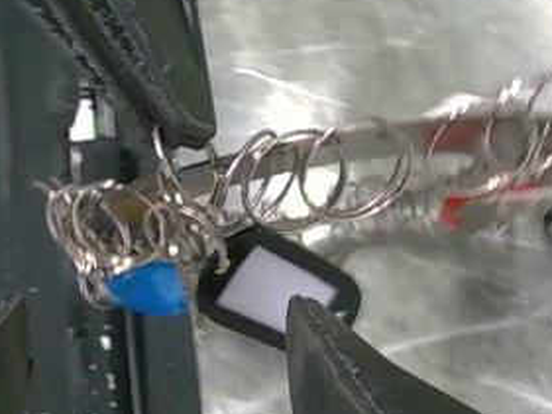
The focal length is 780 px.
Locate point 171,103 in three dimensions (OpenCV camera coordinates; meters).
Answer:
(-0.018, -0.018, 0.136)

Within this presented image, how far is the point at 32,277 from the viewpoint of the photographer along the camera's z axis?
13.06 inches

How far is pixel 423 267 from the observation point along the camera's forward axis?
286 mm

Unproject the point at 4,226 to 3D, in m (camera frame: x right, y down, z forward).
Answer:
(-0.123, 0.009, 0.341)

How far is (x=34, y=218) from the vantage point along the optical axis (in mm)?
338

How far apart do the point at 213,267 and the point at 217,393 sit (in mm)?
160

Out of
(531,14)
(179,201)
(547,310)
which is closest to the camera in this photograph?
(179,201)

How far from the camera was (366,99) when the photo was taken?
0.305m

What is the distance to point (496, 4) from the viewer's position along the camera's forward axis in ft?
0.976

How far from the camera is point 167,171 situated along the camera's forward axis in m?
0.145

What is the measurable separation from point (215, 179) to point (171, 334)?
0.176 meters

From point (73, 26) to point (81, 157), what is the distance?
0.712 ft

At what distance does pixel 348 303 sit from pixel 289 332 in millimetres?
23

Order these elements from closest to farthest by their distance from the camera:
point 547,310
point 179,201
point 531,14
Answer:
1. point 179,201
2. point 547,310
3. point 531,14

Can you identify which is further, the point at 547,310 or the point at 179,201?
the point at 547,310

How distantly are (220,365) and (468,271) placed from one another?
9.9cm

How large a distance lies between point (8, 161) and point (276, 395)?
0.164m

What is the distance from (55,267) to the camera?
330 mm

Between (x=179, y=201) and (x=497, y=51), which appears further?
(x=497, y=51)

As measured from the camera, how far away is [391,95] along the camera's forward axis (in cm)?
30.2

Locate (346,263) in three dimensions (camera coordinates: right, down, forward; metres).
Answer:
(0.026, 0.021, 0.295)

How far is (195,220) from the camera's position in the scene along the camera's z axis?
5.71 inches
